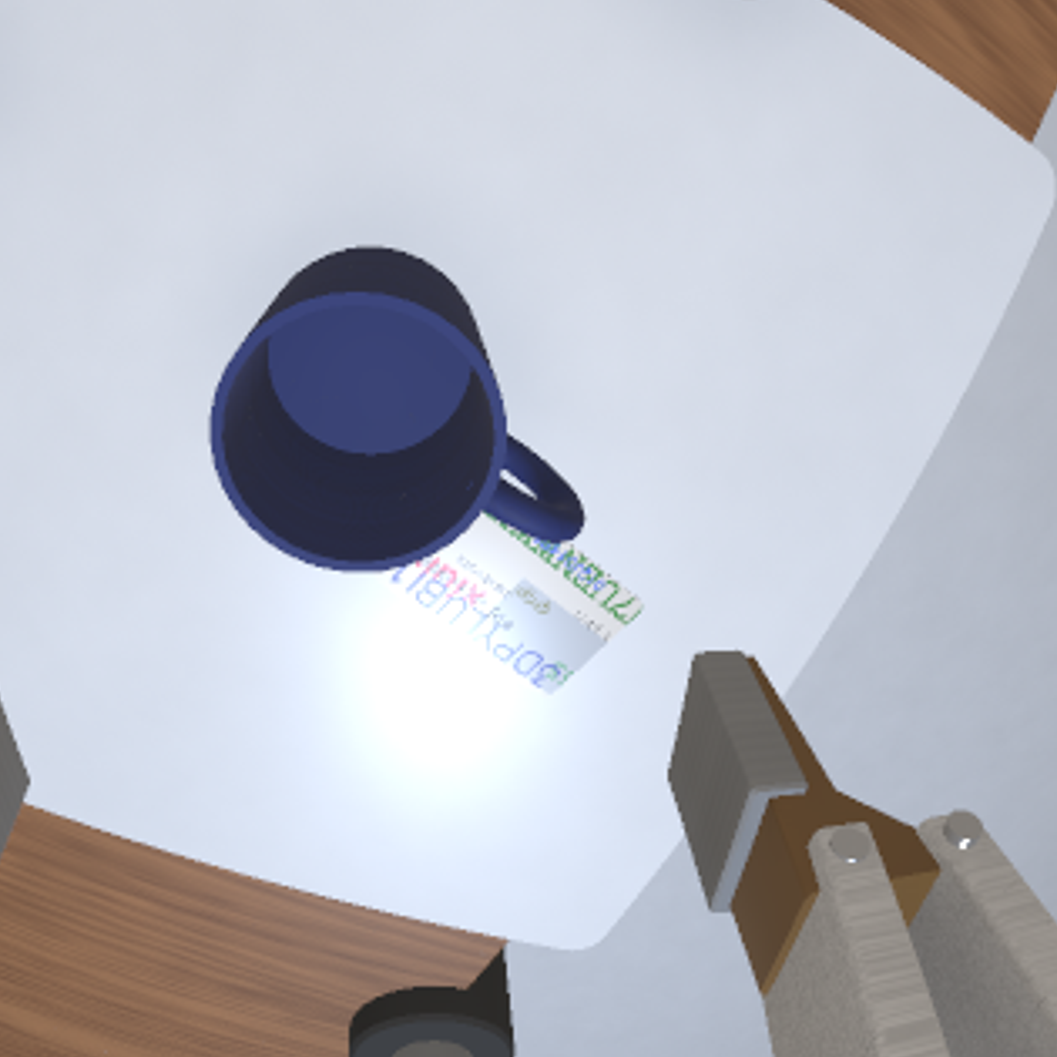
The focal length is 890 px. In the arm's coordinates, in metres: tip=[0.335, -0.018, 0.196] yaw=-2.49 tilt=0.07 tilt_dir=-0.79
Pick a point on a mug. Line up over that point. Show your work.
Mug: pixel (374, 421)
Spot straight below the gripper: (375, 375)
Offset right in the image ≈ -0.001 m
Offset up in the image ≈ -0.014 m
Image right, in the arm's axes = (cos(yaw), sin(yaw)) = (cos(-2.49), sin(-2.49)) = (-0.795, -0.606)
Image up, in the arm's axes = (-sin(yaw), cos(yaw)) = (0.606, -0.795)
Move = offset right × image right + offset up × image up = -0.001 × (-0.795, -0.606) + (-0.014) × (0.606, -0.795) = (-0.008, 0.012) m
New position = tip + move = (0.335, -0.018) + (-0.008, 0.012) = (0.327, -0.006) m
Distance to move = √((-0.008)² + 0.012²) = 0.014 m
Lined up before the move (within 0.02 m)? 0.014 < 0.02, so yes
